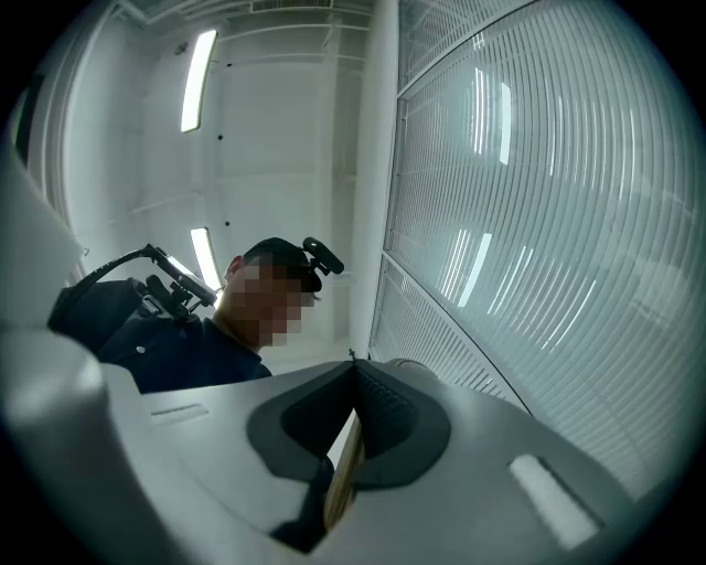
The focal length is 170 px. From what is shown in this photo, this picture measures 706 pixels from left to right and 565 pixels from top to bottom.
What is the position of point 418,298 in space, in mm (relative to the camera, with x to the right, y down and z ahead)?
(344, 93, 862)

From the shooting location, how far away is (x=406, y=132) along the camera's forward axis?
808 millimetres

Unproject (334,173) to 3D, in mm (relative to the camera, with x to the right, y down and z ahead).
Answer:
(-257, -1391, 1933)

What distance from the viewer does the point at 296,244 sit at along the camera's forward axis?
7.377 ft

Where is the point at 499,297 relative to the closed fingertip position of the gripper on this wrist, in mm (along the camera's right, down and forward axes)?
(430, -6, 291)

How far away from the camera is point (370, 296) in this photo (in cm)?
169.9

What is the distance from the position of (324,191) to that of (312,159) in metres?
0.43

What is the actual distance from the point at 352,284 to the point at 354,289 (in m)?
0.19

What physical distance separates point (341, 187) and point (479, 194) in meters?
1.95

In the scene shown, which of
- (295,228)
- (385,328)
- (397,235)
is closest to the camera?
(397,235)

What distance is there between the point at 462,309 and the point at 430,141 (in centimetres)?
77.0

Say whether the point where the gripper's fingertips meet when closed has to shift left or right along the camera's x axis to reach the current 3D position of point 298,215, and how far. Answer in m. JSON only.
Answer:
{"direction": "left", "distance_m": 0.738}

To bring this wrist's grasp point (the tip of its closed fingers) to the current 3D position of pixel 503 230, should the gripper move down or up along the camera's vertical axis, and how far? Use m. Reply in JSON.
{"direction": "up", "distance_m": 0.198}

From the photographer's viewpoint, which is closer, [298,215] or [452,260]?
[452,260]

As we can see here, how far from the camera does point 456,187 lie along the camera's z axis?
0.53 meters

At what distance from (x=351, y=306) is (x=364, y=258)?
1.12 m

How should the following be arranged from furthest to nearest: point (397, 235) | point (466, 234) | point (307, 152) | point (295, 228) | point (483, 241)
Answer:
point (295, 228)
point (307, 152)
point (397, 235)
point (466, 234)
point (483, 241)

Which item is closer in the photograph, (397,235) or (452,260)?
(452,260)

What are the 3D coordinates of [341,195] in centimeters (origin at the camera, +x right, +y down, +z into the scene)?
(-17.7, -114.5, 208.8)

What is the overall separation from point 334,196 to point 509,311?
219.9 centimetres

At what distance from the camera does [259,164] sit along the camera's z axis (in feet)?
5.39

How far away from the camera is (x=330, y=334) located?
3.08m

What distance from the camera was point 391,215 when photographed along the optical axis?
1162 millimetres

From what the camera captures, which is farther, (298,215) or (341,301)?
(341,301)

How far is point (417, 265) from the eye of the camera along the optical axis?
0.86 metres

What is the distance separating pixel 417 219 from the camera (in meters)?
0.84

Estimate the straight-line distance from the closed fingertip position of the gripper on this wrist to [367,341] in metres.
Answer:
1.84
